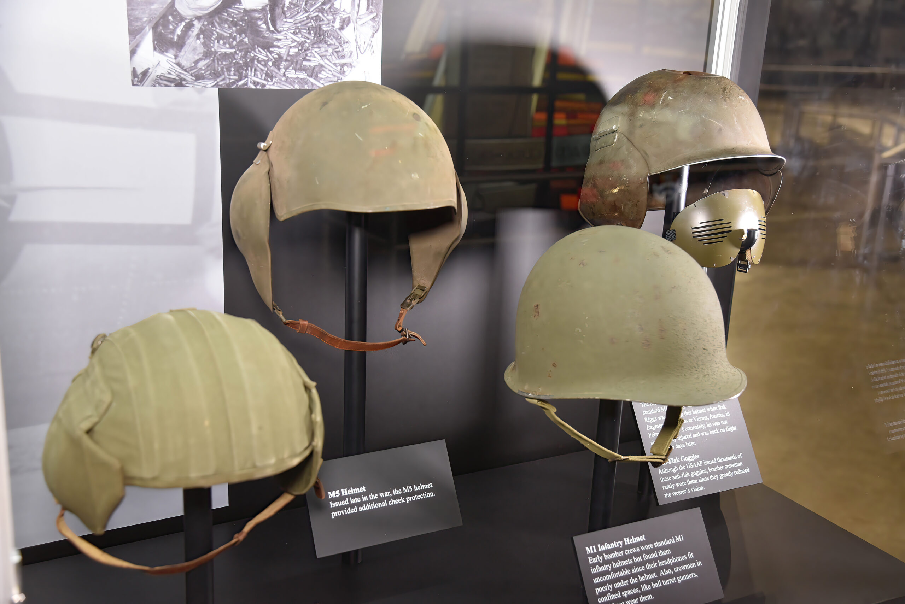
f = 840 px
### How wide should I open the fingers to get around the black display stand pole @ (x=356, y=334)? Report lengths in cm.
approximately 3 cm

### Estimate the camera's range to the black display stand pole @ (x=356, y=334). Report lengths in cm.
approximately 97 cm

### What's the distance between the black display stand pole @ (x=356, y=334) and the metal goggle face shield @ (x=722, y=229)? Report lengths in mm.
approximately 472 mm

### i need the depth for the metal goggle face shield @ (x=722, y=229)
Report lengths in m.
approximately 1.05 m

